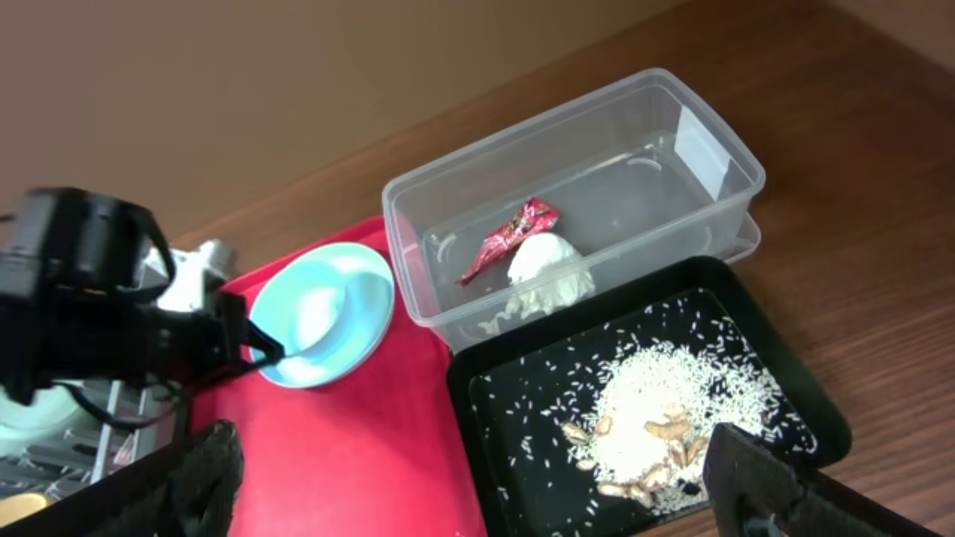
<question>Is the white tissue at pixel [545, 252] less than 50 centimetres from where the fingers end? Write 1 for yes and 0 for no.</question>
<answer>1</answer>
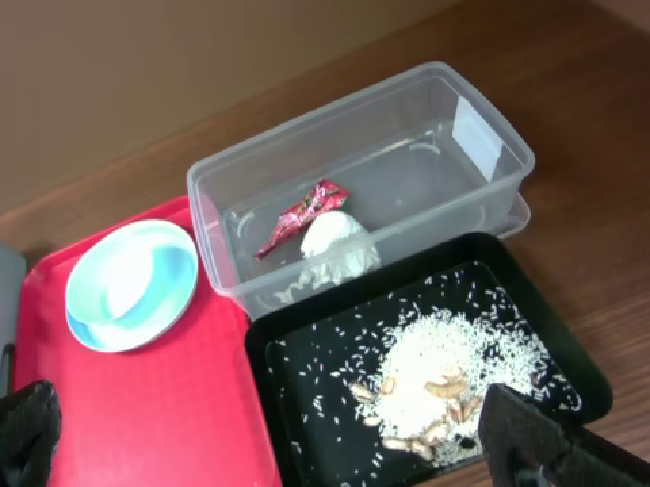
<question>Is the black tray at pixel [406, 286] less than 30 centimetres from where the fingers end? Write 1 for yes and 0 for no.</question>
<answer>0</answer>
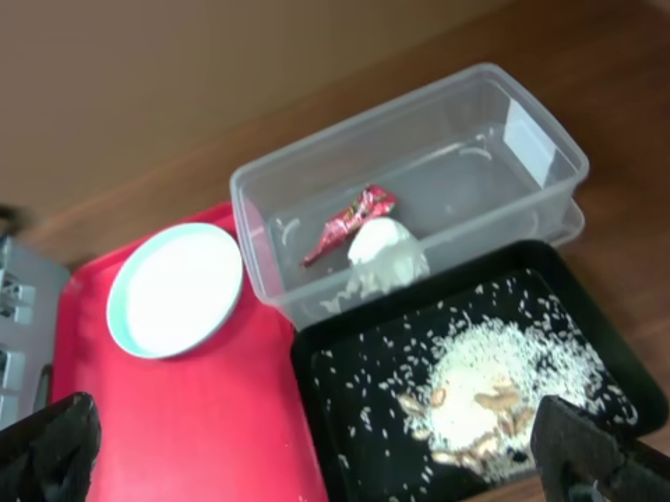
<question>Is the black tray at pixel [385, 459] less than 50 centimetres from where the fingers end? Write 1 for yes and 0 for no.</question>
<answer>1</answer>
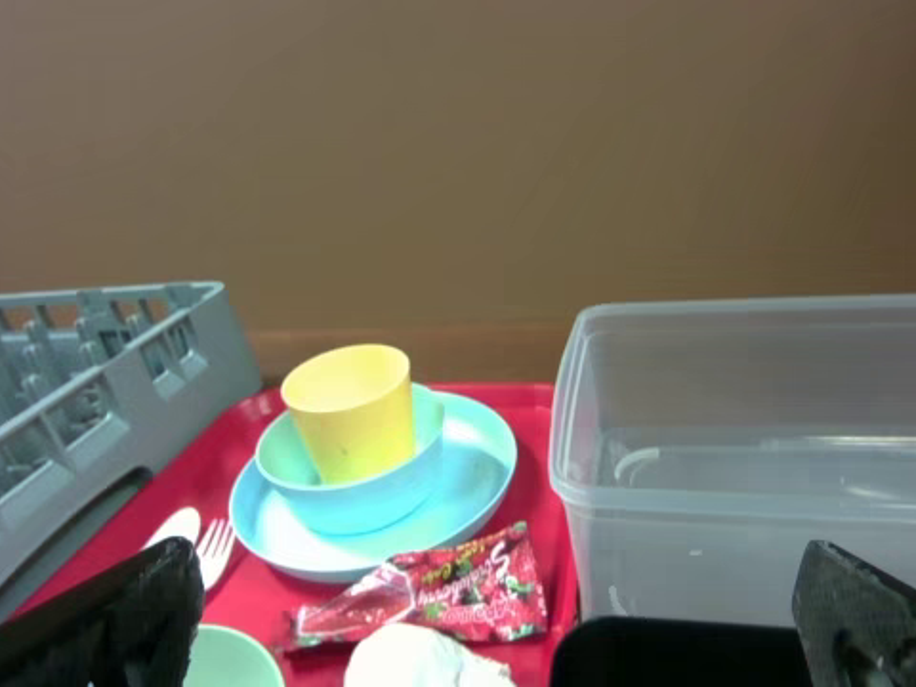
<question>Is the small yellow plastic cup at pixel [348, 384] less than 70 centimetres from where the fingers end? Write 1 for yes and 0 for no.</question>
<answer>1</answer>
